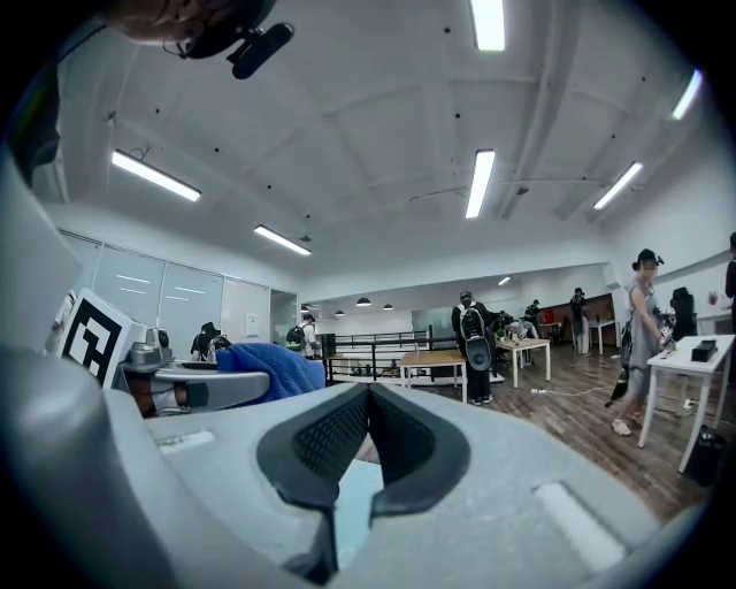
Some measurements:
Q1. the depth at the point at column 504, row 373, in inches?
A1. Roughly 119.4 inches.

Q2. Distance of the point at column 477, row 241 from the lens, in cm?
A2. The point at column 477, row 241 sits about 326.1 centimeters away.

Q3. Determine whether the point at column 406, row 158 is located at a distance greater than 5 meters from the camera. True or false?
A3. False.

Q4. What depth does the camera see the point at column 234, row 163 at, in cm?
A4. Roughly 178.2 centimeters.

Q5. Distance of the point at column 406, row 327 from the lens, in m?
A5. Approximately 6.495 meters.

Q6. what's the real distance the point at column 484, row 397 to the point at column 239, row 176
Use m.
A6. 5.090 meters

